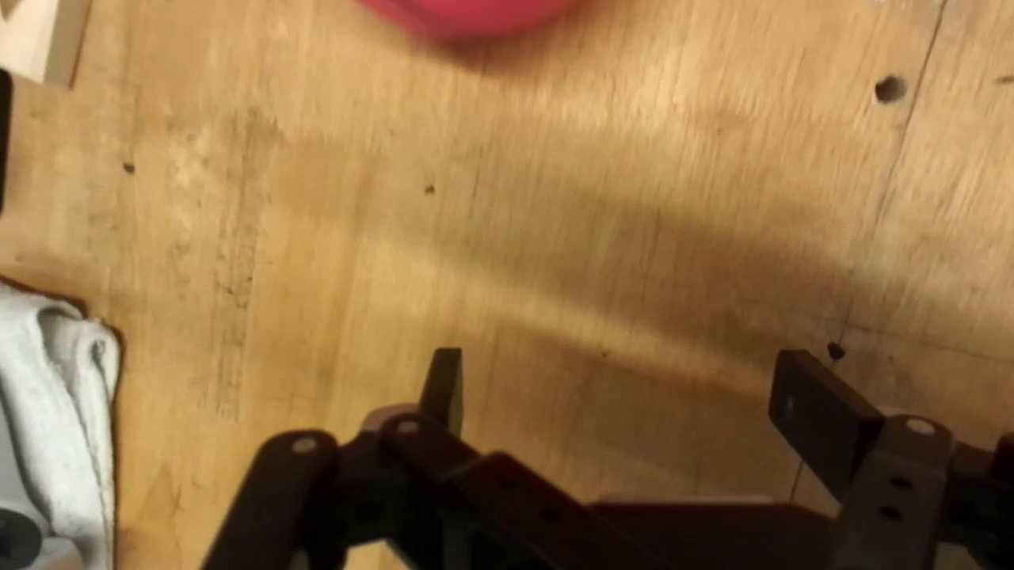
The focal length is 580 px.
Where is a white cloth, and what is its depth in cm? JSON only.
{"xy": [58, 347], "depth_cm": 27.0}
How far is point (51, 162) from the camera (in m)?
0.27
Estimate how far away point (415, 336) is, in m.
0.24
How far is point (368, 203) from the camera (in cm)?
24.0
